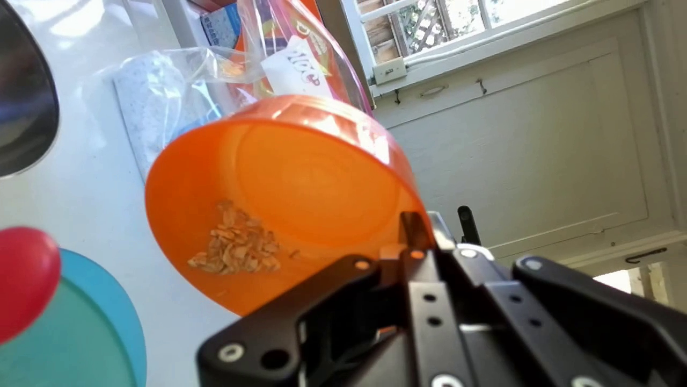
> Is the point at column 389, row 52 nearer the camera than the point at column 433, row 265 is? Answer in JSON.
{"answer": false}
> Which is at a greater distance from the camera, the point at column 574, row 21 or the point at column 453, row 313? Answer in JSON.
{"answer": "point at column 574, row 21"}
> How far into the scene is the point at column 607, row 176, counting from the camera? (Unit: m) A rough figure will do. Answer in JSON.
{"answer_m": 1.5}
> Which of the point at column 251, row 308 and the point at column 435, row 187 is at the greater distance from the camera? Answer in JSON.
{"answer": "point at column 435, row 187"}
